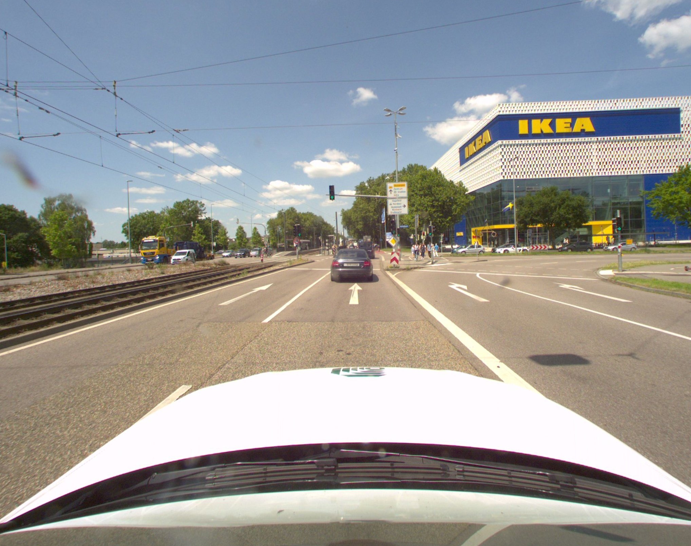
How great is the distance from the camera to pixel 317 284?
13.0 metres

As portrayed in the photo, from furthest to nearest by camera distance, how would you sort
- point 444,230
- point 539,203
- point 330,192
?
point 444,230, point 539,203, point 330,192

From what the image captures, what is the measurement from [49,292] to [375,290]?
14291mm

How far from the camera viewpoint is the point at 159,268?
23106 mm

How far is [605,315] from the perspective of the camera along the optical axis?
6.78 metres

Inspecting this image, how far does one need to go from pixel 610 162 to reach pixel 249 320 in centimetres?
9105

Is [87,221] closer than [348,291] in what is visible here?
No

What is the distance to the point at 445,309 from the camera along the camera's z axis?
298 inches

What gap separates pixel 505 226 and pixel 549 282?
65.5 metres

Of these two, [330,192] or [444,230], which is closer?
[330,192]

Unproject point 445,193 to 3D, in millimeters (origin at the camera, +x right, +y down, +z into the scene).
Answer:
(19143, -15081, 61330)

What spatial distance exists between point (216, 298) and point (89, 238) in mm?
78874

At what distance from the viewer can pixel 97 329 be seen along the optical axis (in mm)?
6473

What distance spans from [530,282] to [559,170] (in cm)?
7318

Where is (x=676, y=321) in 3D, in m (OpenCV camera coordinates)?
(6.33, 0.90, 6.22)

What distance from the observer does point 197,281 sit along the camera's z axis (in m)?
17.9

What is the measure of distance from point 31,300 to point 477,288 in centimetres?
1591

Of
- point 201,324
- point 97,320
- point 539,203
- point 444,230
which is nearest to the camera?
point 201,324

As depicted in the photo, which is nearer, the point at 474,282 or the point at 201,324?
the point at 201,324

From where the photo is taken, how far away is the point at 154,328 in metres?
6.49

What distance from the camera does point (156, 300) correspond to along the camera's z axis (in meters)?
11.1

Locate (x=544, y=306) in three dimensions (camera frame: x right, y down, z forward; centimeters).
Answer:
(479, 77, 787)

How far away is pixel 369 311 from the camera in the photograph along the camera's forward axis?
7.69 metres
